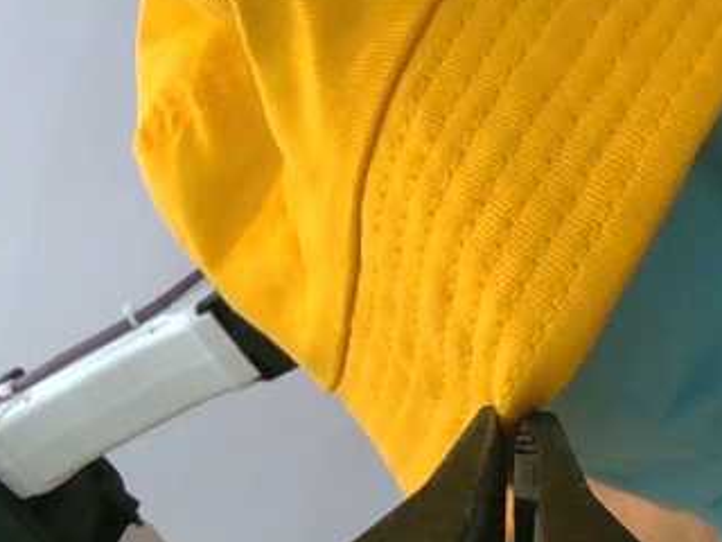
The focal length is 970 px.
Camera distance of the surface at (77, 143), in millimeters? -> ~922mm
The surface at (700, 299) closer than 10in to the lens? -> yes
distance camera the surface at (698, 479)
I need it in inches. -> ~7.0in
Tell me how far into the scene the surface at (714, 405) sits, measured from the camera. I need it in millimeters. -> ~161mm
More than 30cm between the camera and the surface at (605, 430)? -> no
